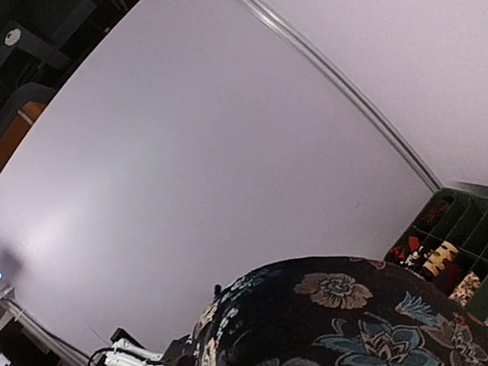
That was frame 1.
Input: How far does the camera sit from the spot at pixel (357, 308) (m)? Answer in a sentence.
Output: In camera coordinates, the spot at pixel (357, 308) has a depth of 0.109 m.
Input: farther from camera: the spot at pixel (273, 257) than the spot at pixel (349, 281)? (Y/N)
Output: Y
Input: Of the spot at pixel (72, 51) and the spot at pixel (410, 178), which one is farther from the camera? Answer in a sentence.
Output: Of the spot at pixel (410, 178) and the spot at pixel (72, 51), the one sitting further away is the spot at pixel (72, 51).
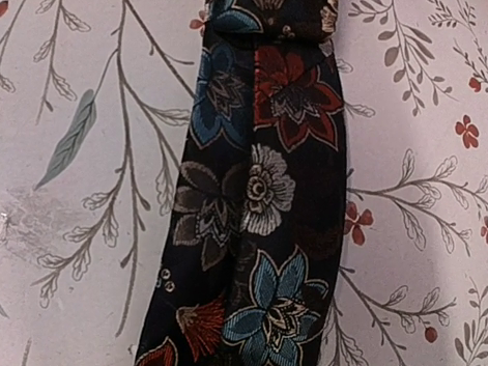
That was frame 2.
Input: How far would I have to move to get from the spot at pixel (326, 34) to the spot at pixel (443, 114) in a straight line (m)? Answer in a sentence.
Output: Going straight from the spot at pixel (326, 34) to the spot at pixel (443, 114) covers 0.071 m.
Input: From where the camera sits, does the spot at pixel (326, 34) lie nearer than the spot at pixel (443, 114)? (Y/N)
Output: Y
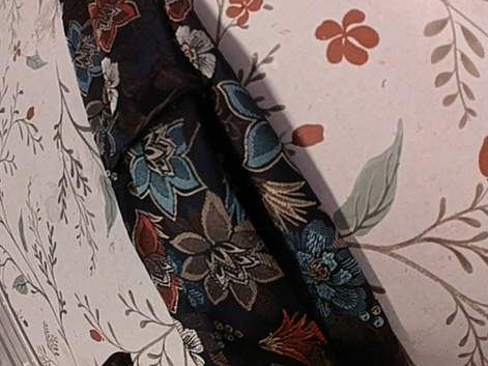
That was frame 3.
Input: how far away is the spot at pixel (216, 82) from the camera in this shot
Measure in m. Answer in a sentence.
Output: The spot at pixel (216, 82) has a depth from the camera of 0.099 m.
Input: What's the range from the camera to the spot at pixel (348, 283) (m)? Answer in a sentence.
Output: The distance from the camera to the spot at pixel (348, 283) is 0.088 m.
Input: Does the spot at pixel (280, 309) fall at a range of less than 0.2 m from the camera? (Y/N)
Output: Y
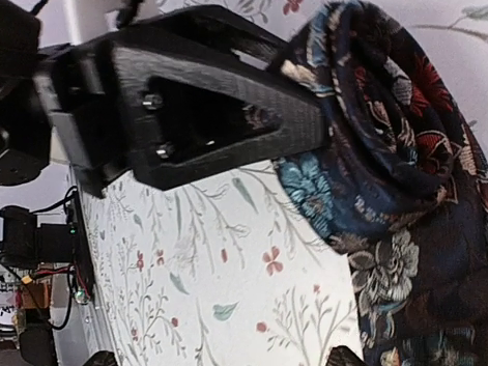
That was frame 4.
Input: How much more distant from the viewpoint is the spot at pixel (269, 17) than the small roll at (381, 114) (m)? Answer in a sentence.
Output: Along the optical axis, the spot at pixel (269, 17) is offset behind the small roll at (381, 114) by 0.097 m.
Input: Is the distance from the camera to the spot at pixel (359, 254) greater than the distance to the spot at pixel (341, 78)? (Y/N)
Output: Y
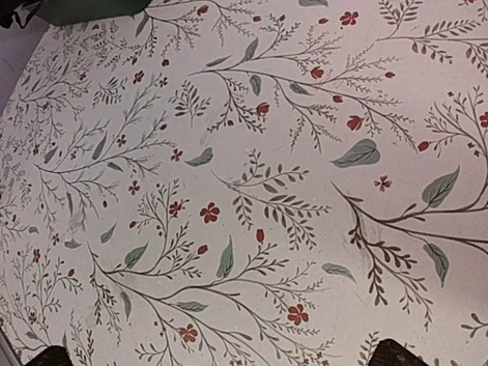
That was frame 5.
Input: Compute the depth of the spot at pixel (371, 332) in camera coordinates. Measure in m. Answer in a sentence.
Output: From where the picture was taken, the spot at pixel (371, 332) is about 0.195 m away.
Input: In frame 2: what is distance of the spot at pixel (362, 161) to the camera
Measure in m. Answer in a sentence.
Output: By my estimate, the spot at pixel (362, 161) is 0.122 m from the camera.
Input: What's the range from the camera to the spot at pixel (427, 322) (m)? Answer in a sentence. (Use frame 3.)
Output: The camera's distance to the spot at pixel (427, 322) comes out to 0.082 m.
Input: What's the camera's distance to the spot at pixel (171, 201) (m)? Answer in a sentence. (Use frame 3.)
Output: Seen from the camera, the spot at pixel (171, 201) lies at a depth of 0.104 m.
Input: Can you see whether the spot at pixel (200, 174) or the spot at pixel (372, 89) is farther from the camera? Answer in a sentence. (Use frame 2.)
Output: Of the spot at pixel (200, 174) and the spot at pixel (372, 89), the one sitting further away is the spot at pixel (372, 89).
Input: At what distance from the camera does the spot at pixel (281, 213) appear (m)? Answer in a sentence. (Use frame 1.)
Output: The spot at pixel (281, 213) is at a depth of 0.860 m.
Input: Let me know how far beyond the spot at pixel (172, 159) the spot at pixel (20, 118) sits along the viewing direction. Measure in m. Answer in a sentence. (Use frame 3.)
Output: Relative to the spot at pixel (172, 159), the spot at pixel (20, 118) is further back by 0.087 m.
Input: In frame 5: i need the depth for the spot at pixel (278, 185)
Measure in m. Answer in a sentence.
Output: Measured from the camera, the spot at pixel (278, 185) is 0.256 m away.
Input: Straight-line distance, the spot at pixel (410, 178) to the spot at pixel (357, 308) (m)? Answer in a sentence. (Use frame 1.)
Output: In the real scene, the spot at pixel (410, 178) and the spot at pixel (357, 308) are separated by 0.878 m, point to point.
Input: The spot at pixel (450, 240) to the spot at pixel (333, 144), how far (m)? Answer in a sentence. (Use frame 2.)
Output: The actual distance between the spot at pixel (450, 240) and the spot at pixel (333, 144) is close to 0.069 m.
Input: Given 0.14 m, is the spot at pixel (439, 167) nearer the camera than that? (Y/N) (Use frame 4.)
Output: Y
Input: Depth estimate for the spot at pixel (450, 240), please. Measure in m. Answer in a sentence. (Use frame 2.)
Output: The camera's distance to the spot at pixel (450, 240) comes out to 0.127 m.
